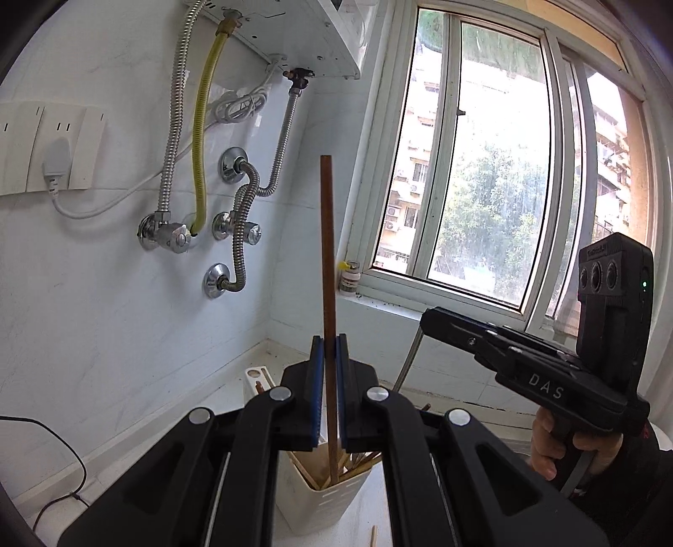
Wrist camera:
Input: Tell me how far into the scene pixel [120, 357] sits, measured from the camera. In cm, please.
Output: 25.9 cm
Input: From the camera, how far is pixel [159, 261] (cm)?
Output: 30.3 cm
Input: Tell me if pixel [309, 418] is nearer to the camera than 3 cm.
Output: no
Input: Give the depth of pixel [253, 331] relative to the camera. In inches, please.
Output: 24.1 in
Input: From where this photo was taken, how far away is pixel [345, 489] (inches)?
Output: 8.0 in
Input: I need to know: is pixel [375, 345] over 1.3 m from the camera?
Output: no
